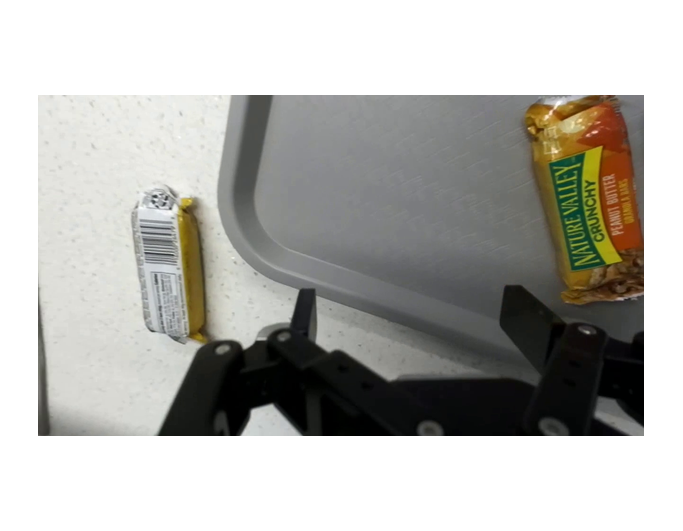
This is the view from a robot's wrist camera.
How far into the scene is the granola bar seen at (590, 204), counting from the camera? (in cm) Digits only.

18.8

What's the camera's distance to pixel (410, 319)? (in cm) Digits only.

23.6

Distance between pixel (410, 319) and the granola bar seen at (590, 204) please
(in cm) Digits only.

12.3

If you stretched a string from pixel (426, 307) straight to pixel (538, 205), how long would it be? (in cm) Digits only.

9.6

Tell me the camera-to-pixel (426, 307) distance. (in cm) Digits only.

24.3

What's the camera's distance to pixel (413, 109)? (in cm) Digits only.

21.0

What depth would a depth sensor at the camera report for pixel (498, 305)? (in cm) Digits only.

23.9

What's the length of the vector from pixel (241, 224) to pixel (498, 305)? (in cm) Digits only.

18.6

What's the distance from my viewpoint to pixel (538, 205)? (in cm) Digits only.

21.6

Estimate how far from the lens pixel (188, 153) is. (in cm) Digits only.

24.4

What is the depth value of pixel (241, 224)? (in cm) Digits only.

23.7

